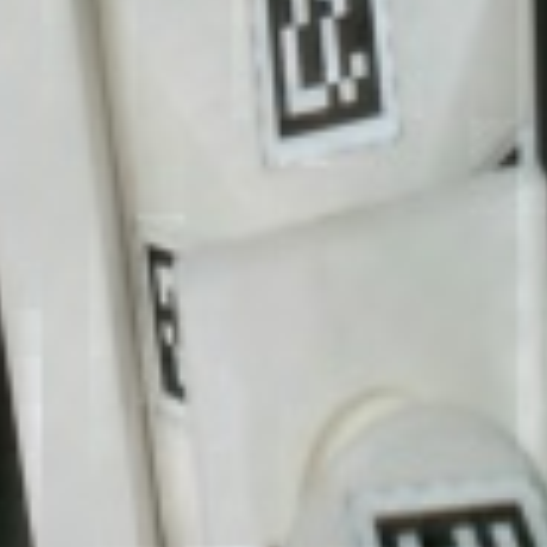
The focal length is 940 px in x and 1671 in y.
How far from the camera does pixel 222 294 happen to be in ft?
0.45

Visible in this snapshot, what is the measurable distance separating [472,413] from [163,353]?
2.86 inches

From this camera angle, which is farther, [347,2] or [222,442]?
[347,2]

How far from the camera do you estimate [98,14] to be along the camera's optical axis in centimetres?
18.2

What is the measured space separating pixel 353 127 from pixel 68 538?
0.07m

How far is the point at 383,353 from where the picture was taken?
14.2 cm

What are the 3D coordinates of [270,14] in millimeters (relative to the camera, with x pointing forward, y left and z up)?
(180, 1, 28)

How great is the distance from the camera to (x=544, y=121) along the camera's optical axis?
20.5 centimetres

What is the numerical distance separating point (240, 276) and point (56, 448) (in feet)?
0.20

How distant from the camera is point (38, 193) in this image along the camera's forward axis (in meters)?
0.17

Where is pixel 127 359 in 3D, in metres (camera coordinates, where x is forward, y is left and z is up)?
(0.186, 0.029, -0.010)

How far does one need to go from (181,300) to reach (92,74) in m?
0.05

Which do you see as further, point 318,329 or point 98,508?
point 98,508

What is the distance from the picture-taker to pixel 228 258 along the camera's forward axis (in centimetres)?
13.8

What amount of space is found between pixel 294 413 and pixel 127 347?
0.05 m

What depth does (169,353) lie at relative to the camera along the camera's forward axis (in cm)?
19.4

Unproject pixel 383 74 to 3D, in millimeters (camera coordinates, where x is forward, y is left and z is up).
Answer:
(178, -21, 21)

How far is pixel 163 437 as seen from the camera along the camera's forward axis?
0.20 meters

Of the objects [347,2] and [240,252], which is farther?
[347,2]

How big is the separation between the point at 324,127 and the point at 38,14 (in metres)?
0.05

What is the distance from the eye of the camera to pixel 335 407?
14.3 cm
